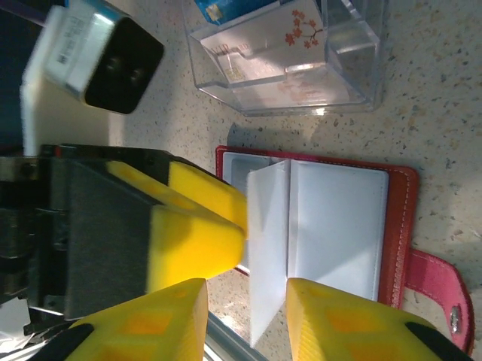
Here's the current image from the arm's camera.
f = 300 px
Straight-line range from the fingertips to the pale pocket leaf at (267, 248): 3.1 in.
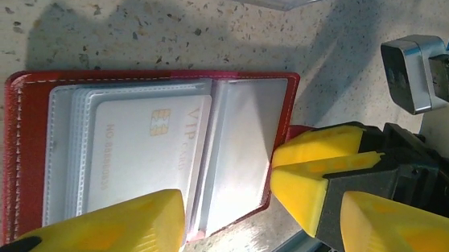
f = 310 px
Straight-line range from the fingertips to the credit card at (149, 141): 2.3 in.
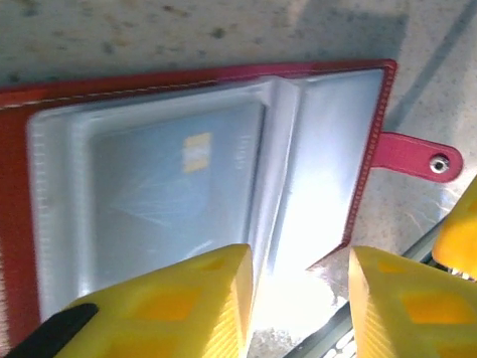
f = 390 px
Straight-line range from the fingertips to the card holder at (14, 134): 2.6 in.
